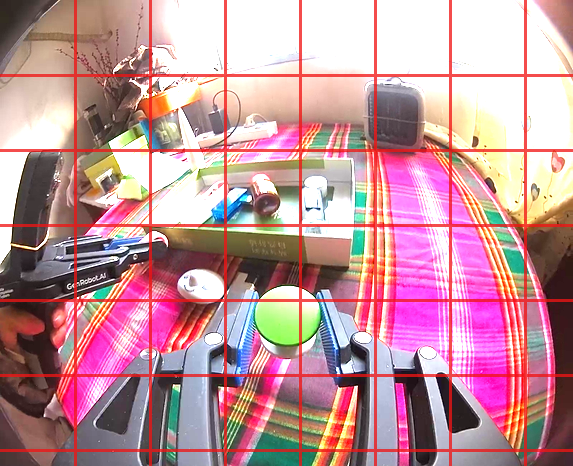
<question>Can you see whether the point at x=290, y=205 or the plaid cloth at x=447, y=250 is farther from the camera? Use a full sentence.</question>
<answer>From the camera's viewpoint, the farther of the point at x=290, y=205 and the plaid cloth at x=447, y=250 is the point at x=290, y=205.</answer>
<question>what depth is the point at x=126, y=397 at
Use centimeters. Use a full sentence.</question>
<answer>From the look of it, the point at x=126, y=397 is 4.1 centimetres from the camera.</answer>
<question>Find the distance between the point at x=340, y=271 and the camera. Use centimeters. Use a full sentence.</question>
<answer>The estimated depth of the point at x=340, y=271 from the camera is 18.4 centimetres.</answer>
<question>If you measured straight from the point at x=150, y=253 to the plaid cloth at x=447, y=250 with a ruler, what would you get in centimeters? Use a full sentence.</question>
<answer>The 3D distance between the point at x=150, y=253 and the plaid cloth at x=447, y=250 comes to 28.2 centimetres.</answer>
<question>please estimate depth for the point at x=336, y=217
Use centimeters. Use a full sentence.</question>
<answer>Measured from the camera, the point at x=336, y=217 is 23.3 centimetres away.</answer>
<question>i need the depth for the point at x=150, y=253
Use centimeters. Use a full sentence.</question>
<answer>From the look of it, the point at x=150, y=253 is 17.3 centimetres from the camera.</answer>
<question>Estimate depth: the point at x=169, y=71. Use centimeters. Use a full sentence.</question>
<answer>The camera sees the point at x=169, y=71 at a depth of 51.8 centimetres.</answer>
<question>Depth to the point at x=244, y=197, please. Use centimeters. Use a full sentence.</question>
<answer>The camera is separated from the point at x=244, y=197 by 27.5 centimetres.</answer>
